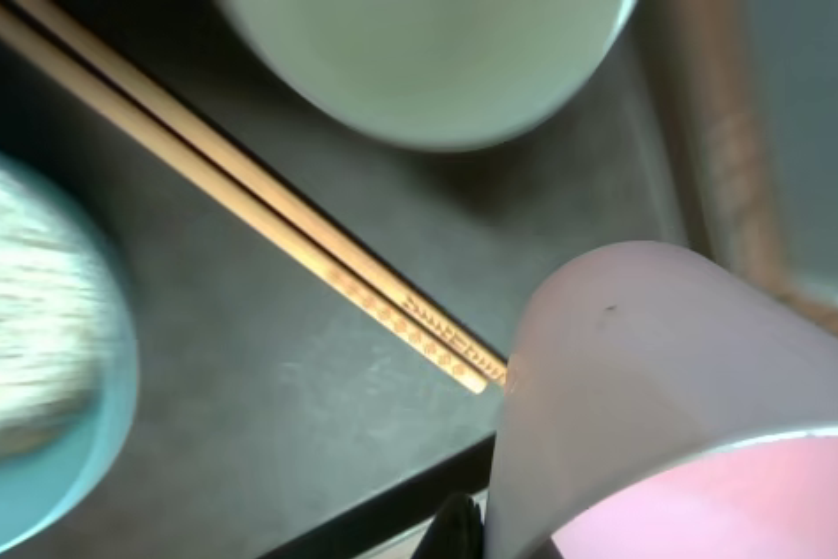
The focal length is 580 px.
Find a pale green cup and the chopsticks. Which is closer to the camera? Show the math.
Pale green cup: at (439, 64), depth ≈ 10.0 cm
Chopsticks: at (292, 239), depth ≈ 18.2 cm
Compare the depths: 10.0 < 18.2
Answer: pale green cup
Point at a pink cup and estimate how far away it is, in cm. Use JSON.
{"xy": [708, 390], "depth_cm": 6.6}
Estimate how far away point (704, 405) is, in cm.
6.3
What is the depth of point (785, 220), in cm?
22.9
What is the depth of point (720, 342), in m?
0.08
